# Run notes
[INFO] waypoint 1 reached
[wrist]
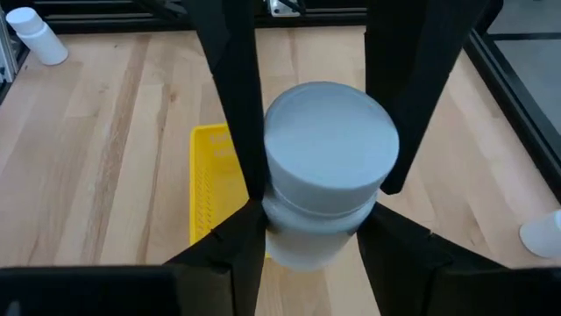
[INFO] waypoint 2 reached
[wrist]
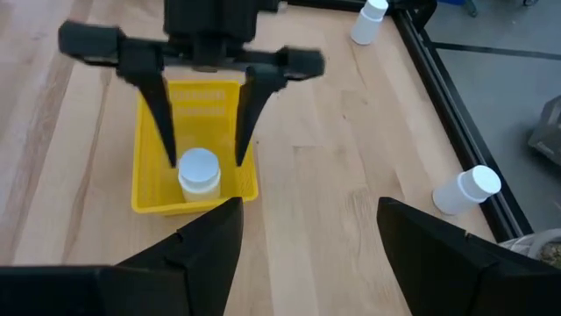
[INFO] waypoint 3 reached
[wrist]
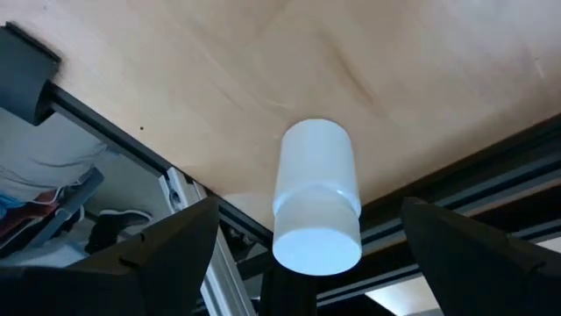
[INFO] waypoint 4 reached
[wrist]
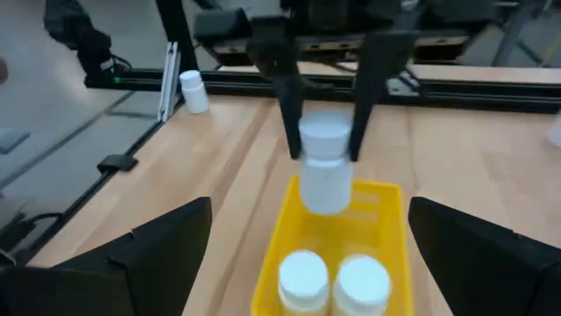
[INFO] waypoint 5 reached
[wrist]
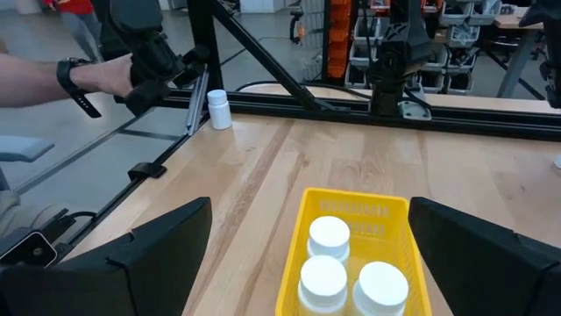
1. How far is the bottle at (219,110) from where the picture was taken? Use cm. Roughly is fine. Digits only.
55
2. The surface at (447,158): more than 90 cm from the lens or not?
No.
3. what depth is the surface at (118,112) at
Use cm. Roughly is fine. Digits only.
261
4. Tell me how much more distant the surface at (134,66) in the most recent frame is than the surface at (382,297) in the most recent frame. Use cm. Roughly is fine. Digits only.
19
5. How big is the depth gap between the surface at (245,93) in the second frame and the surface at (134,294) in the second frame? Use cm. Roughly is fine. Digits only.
19
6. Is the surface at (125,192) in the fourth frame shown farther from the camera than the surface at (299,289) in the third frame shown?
Yes.
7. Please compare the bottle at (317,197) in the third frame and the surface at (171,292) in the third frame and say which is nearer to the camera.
surface at (171,292) in the third frame
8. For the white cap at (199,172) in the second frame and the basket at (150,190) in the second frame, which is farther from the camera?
basket
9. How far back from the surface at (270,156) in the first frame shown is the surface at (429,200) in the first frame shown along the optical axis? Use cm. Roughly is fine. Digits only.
27
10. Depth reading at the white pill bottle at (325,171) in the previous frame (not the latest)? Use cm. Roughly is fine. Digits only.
18
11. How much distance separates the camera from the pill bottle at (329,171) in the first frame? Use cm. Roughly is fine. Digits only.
7
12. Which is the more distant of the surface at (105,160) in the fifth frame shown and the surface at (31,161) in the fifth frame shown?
surface at (105,160) in the fifth frame shown
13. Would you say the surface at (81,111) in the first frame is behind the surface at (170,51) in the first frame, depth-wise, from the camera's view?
No.
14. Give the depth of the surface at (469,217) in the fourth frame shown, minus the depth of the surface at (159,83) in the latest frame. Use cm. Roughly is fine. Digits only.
-32
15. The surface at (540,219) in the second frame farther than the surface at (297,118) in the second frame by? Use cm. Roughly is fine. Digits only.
105
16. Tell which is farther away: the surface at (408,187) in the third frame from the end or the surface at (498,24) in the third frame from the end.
surface at (408,187) in the third frame from the end
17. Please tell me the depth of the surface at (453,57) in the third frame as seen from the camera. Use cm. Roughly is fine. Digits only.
13
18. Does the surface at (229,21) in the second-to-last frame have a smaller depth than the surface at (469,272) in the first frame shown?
No.
